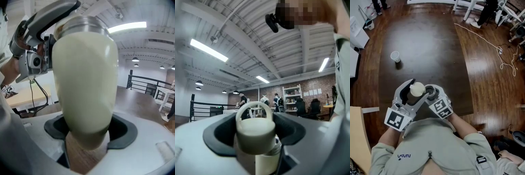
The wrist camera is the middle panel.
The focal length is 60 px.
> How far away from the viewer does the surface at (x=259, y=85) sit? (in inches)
That's 193 inches.
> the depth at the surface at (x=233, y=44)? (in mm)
The depth is 1482 millimetres.
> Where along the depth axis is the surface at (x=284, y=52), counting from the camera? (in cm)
About 204 centimetres from the camera.
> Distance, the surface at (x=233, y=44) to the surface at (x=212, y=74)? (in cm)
It's about 305 centimetres.
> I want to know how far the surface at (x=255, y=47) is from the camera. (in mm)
About 1609 millimetres.
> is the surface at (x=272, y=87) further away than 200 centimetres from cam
Yes
